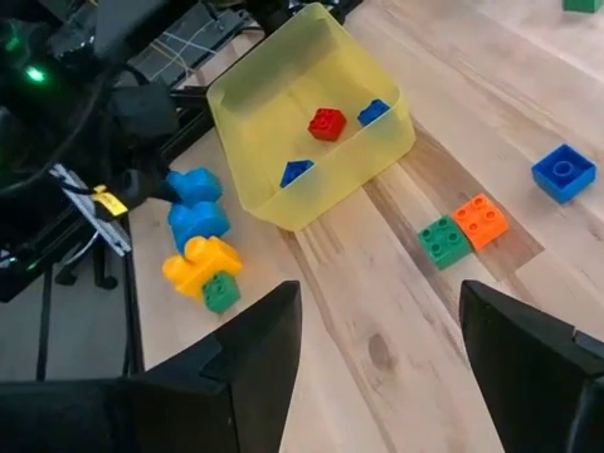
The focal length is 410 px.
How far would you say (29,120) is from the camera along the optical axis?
383 millimetres

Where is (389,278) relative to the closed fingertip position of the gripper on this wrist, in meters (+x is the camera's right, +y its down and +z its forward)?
(0.055, 0.028, 0.250)

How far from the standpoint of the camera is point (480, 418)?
26.9cm

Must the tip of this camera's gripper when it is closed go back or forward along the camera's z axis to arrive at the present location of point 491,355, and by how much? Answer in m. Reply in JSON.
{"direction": "back", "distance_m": 0.024}

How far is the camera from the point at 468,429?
270 millimetres

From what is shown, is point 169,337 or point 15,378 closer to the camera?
point 169,337

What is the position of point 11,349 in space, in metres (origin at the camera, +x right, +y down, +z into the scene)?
(-1.599, 0.682, 2.437)

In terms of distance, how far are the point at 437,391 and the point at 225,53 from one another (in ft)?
2.115

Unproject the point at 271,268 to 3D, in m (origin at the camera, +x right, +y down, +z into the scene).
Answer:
(-0.031, 0.045, 0.441)

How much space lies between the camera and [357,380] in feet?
1.087

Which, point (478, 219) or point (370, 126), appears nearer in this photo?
point (478, 219)

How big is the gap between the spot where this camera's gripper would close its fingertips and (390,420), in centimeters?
23.9

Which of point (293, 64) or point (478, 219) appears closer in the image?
point (478, 219)

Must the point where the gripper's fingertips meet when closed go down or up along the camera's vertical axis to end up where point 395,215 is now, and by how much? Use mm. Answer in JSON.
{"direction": "up", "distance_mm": 29}

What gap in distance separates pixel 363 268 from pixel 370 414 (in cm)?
12.5

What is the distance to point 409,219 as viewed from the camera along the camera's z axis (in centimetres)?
37.3

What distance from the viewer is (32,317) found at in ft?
8.104

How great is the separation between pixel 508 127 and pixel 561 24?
0.129 meters

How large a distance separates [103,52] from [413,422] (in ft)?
3.186

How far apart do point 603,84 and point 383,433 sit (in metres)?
0.344

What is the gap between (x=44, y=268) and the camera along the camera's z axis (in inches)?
28.99

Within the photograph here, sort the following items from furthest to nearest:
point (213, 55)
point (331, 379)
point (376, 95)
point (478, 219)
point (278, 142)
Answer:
point (213, 55) > point (278, 142) > point (376, 95) > point (331, 379) > point (478, 219)

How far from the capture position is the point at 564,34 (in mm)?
368

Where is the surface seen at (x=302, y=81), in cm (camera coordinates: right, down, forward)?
(0.2, -20.0, 56.3)

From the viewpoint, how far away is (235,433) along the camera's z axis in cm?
6.2

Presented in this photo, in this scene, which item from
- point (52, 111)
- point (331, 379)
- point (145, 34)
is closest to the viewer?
point (331, 379)

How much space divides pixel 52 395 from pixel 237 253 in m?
0.442
